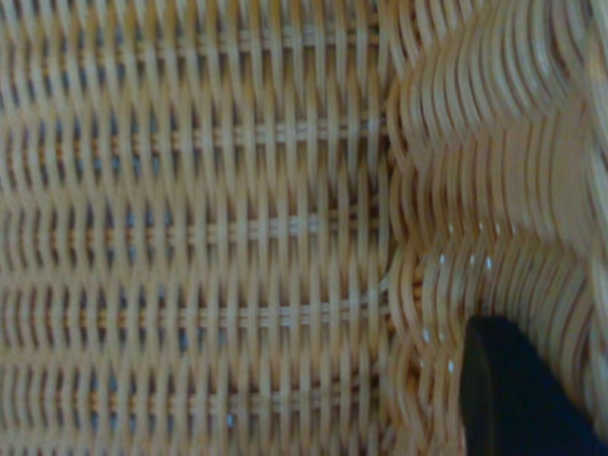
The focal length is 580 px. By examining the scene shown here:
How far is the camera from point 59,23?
15.1cm

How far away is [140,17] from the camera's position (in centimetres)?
14.8
